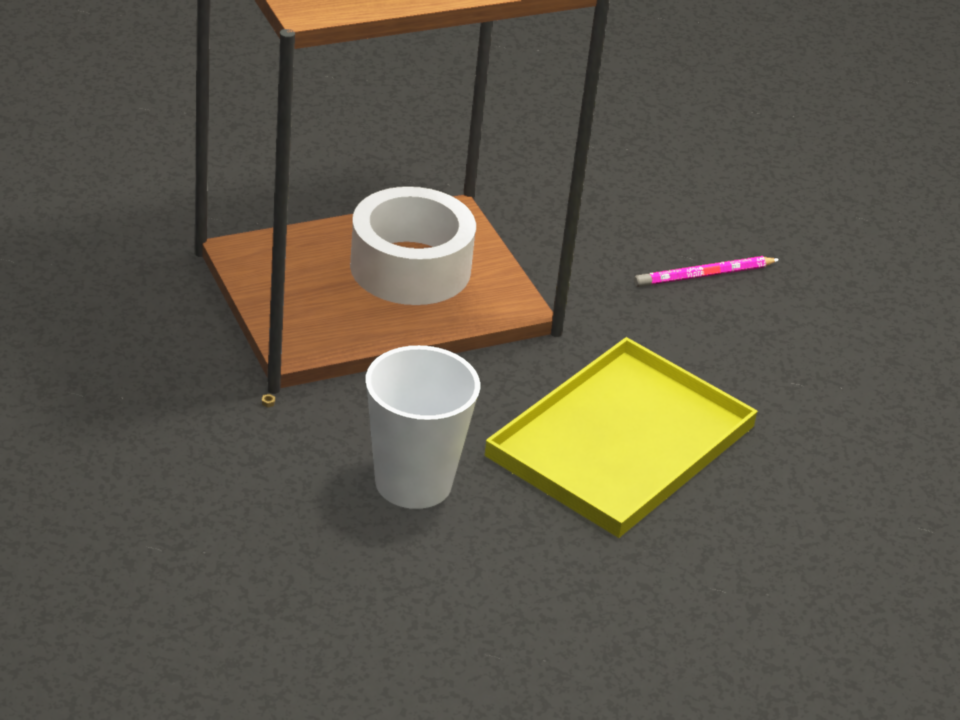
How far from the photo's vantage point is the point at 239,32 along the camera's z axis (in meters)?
2.195

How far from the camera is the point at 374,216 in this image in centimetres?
188.0

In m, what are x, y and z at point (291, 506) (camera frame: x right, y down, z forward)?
(-0.142, 0.110, 1.670)

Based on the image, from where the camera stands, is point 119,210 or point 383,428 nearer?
point 383,428

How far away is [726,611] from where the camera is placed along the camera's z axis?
162.4 centimetres

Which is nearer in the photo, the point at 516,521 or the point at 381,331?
the point at 516,521

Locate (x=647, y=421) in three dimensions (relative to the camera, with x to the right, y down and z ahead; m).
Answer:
(0.135, 0.049, 1.780)

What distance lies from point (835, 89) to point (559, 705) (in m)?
0.896

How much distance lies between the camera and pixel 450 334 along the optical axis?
1827mm

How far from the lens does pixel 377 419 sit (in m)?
1.632

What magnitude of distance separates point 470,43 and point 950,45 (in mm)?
505

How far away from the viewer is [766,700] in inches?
61.37

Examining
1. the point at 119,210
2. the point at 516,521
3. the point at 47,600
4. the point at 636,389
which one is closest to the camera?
the point at 47,600

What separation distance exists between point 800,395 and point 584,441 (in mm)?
199

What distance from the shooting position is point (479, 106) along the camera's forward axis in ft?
6.310

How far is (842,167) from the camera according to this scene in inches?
82.74

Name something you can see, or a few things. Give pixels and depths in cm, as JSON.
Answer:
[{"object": "cup", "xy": [414, 441], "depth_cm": 162.6}]

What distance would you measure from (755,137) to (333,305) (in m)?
0.510
